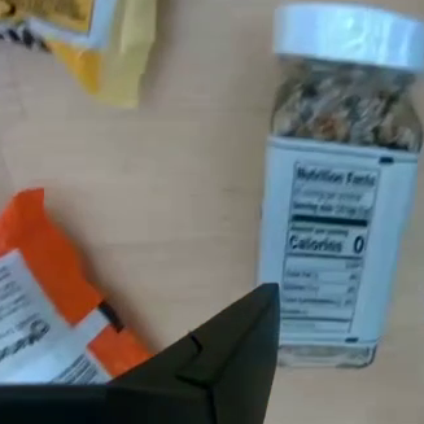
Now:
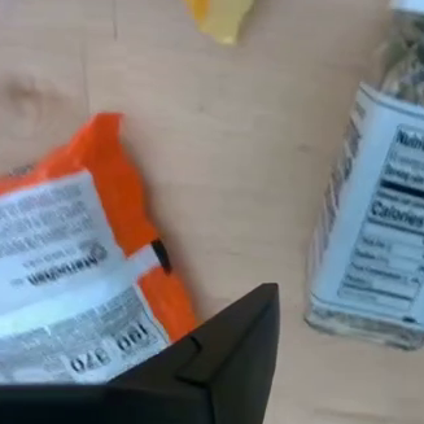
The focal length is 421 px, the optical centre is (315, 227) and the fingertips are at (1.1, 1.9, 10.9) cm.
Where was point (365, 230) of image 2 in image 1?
[289, 264]
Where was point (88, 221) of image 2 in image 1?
[24, 299]
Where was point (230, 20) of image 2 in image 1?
[129, 85]
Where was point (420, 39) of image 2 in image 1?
[303, 78]
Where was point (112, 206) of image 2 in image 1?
[47, 279]
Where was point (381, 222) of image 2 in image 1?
[302, 254]
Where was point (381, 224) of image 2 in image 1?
[303, 256]
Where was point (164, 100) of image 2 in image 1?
[82, 167]
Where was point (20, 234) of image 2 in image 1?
out of view
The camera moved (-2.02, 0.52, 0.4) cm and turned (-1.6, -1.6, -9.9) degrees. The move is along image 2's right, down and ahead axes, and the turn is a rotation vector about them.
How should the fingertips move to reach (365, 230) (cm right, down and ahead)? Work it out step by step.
Same point in image 1: (289, 264)
Lens distortion: small
With the camera's turn undone = (289, 264) rotated by (1.6, 1.6, 9.9) degrees = (296, 248)
Disparity in x = 296 - 365 = -69 px
Pixels from centre = 296 - 315 = -19 px
Depth = (focal length * move right - pixels from centre * move ahead) / disparity = (421 * (-2.02) - (-19) * 0.4) / (-69) = (-850.42 - (-7.6)) / (-69) = -842.82 / (-69) = 12.2 cm
Right of the camera = (x - centre x) * depth / focal length = (365 - 315) * 12.2 / 421 = 1.4 cm
Down from the camera = (y - centre y) * depth / focal length = (230 - 227) * 12.2 / 421 = 0.1 cm
From the fingertips = (right, down, depth) - fingertips = (1.4, 0.1, 12.2) - (1.1, 1.9, 10.9) = (0.3, -1.8, 1.3) cm
Between the fingers? no
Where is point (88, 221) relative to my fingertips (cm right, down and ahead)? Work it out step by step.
Same point in image 1: (24, 299)
Lens distortion: small
With the camera's turn undone = (24, 299) rotated by (1.6, 1.6, 9.9) degrees = (35, 237)
Disparity in x = 35 - 88 = -53 px
Pixels from centre = 35 - 315 = -280 px
Depth = (focal length * move right - pixels from centre * move ahead) / disparity = (421 * (-2.02) - (-280) * 0.4) / (-53) = (-850.42 - (-112)) / (-53) = -738.42 / (-53) = 13.9 cm
Right of the camera = (x - centre x) * depth / focal length = (88 - 315) * 13.9 / 421 = -7.5 cm
Down from the camera = (y - centre y) * depth / focal length = (221 - 227) * 13.9 / 421 = -0.2 cm
From the fingertips = (right, down, depth) - fingertips = (-7.5, -0.2, 13.9) - (1.1, 1.9, 10.9) = (-8.6, -2.1, 3.0) cm
Between the fingers? no
